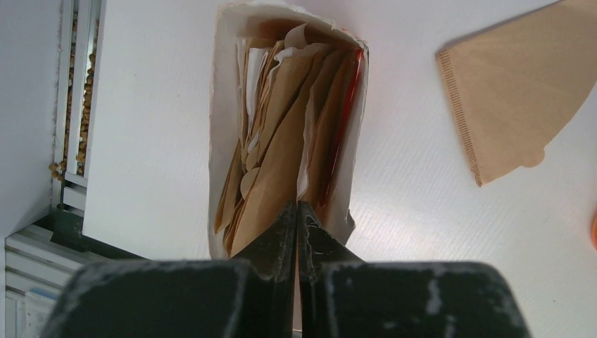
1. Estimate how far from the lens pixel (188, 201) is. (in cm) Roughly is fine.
28
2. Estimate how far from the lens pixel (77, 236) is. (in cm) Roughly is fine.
33
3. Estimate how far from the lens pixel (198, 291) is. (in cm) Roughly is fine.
3
